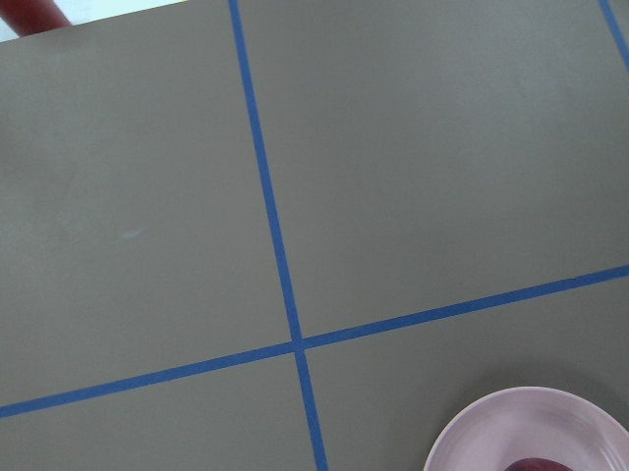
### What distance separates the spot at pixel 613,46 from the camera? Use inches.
19.6

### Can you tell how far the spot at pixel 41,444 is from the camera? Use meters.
0.413

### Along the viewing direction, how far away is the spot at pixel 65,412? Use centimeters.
41.9

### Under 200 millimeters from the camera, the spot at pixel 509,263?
No

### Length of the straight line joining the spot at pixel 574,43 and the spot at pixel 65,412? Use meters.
0.641

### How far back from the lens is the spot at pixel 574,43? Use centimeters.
49.7

